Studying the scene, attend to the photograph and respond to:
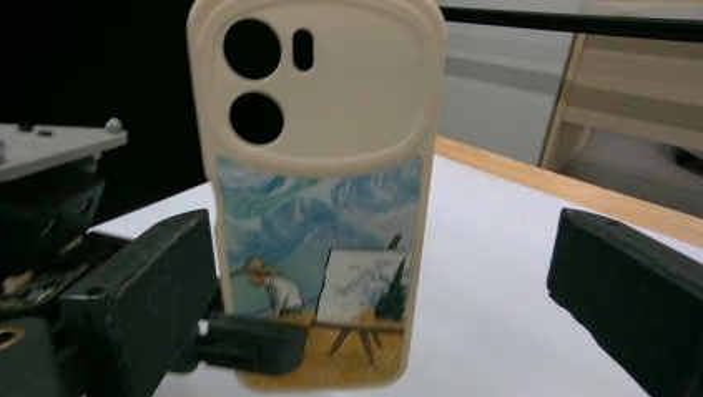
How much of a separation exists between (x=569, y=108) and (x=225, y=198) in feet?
4.956

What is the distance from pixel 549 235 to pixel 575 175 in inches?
59.31

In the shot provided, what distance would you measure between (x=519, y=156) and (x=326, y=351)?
1.564 m

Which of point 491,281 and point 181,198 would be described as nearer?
point 491,281

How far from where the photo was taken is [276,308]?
14.5 centimetres

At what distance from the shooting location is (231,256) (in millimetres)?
135

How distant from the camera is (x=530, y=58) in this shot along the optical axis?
1.326 meters

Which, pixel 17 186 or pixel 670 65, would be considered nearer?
pixel 17 186

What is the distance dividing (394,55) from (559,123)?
1496 mm

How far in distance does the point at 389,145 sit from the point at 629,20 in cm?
107.3

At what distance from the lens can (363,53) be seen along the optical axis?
111 millimetres

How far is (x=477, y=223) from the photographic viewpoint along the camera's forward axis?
0.383 metres

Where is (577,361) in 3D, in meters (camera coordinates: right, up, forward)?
(0.158, -0.114, 0.250)

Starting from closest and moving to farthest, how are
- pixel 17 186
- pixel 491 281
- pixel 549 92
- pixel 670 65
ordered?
pixel 17 186 < pixel 491 281 < pixel 670 65 < pixel 549 92

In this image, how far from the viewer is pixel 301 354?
14.9cm

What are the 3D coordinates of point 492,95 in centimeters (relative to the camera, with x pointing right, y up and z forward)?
(58.1, 42.4, 148.4)

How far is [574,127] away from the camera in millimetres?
1524

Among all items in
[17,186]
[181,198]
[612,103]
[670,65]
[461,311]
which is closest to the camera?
[17,186]

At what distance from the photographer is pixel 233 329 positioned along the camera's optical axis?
140 millimetres

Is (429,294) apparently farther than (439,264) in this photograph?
No

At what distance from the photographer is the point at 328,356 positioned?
15.4cm

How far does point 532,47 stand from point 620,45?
265 millimetres

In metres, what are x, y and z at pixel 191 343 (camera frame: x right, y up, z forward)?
(-0.061, -0.056, 0.138)
